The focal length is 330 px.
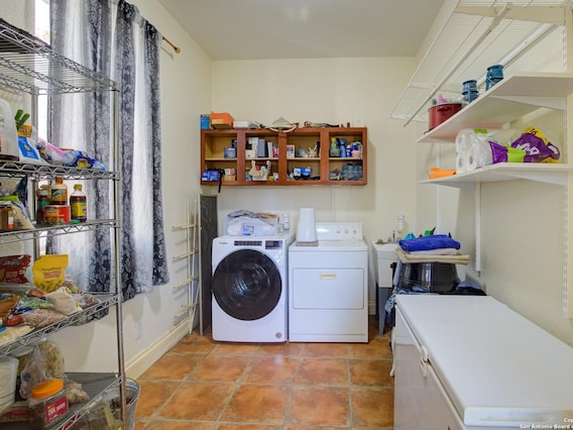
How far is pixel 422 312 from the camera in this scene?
1305mm

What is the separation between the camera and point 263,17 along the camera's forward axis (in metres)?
2.64

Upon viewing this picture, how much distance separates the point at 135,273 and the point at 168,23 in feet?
6.39

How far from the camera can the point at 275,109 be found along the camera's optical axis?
3468 millimetres

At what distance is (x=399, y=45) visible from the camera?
3104mm

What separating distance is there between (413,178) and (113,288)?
9.30 feet

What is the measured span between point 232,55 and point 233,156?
41.7 inches

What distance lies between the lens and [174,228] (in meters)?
2.73

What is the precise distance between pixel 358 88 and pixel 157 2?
195cm

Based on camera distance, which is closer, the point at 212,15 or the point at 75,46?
the point at 75,46

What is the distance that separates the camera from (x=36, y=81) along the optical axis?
1.41 meters

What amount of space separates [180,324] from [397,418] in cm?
198

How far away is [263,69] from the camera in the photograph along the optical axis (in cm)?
347

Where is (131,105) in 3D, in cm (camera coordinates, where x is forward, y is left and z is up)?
(202, 95, 67)

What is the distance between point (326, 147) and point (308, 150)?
28cm

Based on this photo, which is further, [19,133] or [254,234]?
[254,234]

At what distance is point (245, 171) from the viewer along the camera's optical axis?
3.22 meters

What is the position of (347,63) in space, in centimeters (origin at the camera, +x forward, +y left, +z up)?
(339, -62, 155)

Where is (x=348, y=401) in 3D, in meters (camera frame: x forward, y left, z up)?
(1.97, -0.37, -1.10)

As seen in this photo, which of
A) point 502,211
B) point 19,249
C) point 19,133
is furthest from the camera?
point 502,211

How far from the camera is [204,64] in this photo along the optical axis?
3.31m

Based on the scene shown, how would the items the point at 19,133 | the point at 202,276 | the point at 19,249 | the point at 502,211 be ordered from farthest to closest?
1. the point at 202,276
2. the point at 502,211
3. the point at 19,249
4. the point at 19,133

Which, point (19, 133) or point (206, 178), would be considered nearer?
point (19, 133)
